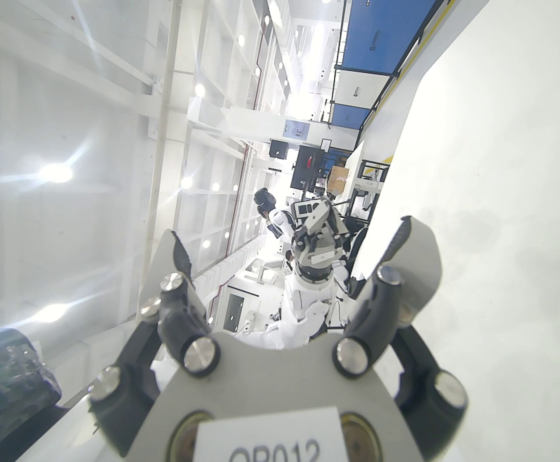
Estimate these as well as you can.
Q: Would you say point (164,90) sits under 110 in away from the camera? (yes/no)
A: no
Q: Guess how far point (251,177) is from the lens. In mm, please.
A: 6886 mm
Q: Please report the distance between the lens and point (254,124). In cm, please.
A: 517.3 cm
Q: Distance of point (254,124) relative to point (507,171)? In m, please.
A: 5.642 m
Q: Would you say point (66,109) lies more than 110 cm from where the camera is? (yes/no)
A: yes
